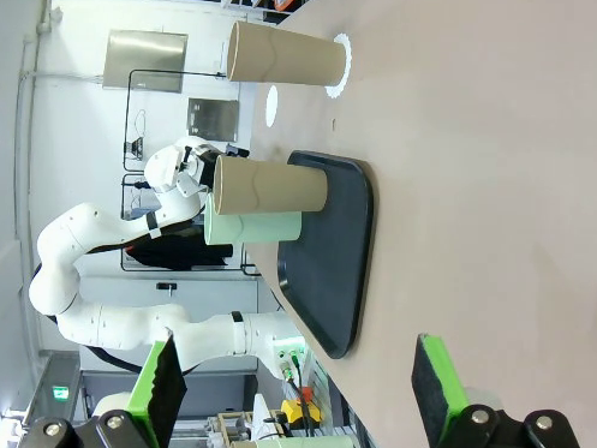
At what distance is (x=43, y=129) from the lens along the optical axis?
3.647 metres

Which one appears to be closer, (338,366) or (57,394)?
(338,366)

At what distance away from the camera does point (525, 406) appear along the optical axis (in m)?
0.262

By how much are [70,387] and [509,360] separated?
519.2 cm

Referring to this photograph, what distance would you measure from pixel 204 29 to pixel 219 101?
2.479 ft

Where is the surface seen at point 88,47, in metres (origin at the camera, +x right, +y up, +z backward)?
(-2.016, 1.711, -3.623)

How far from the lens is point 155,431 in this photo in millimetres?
103

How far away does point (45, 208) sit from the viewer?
3810mm

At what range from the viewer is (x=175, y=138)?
162.63 inches

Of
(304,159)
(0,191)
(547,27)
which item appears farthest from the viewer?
(0,191)

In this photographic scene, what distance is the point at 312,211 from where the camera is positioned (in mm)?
648

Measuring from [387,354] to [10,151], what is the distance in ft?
12.701

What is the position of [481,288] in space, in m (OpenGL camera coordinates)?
(0.146, -0.051, -0.324)

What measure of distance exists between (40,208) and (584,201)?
4494 mm

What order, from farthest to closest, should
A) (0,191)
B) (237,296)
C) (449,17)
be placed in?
1. (237,296)
2. (0,191)
3. (449,17)

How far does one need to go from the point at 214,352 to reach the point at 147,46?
3.680 meters

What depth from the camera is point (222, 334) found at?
1037 millimetres

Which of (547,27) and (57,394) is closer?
(547,27)

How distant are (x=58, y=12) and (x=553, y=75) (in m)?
4.467

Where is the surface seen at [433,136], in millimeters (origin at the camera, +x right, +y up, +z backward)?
(127, 82, -391)

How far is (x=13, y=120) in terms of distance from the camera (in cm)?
318.7

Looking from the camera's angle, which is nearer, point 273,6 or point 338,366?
point 338,366

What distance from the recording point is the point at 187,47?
3958 millimetres
